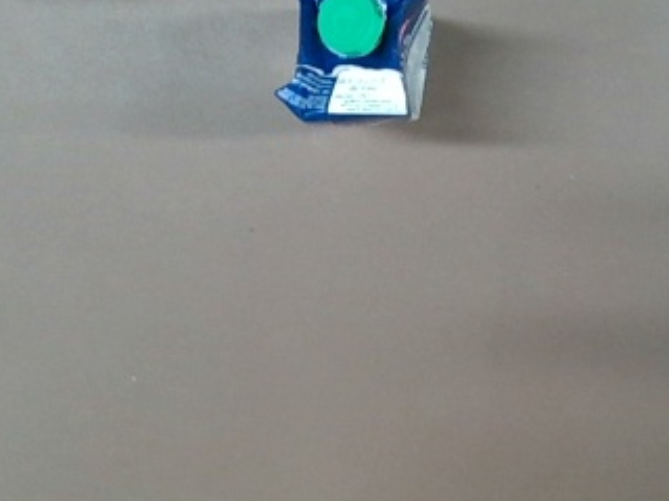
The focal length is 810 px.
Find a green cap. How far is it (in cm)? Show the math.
Location: (350, 21)
Opposite edges: (318, 21), (385, 21)
Size in pixels = 385 - 318 = 67 px
True size ≈ 3.1 cm
Distance = focal length * true size / size in pixels = 810 * 3.1 / 67 = 37.5 cm
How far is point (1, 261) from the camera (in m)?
0.623
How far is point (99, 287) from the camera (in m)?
0.626
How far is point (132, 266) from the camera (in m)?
0.622
